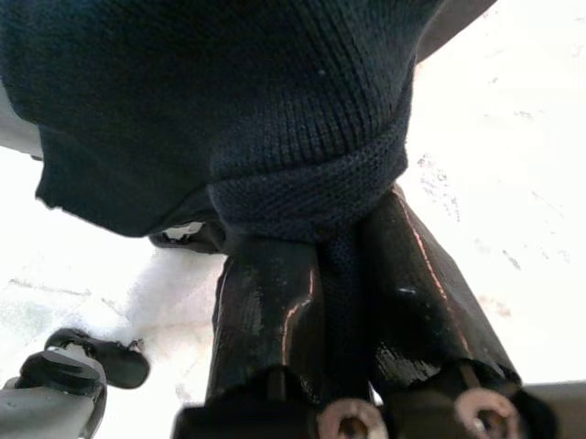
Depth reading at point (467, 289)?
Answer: Estimated at 6.3 centimetres.
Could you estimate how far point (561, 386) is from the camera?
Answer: 6.8 centimetres or so.
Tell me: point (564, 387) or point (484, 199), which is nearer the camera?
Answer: It looks like point (564, 387) is nearer.
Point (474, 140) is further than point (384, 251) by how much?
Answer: 83.7 centimetres, approximately.
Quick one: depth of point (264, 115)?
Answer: I'd say 6.3 centimetres.
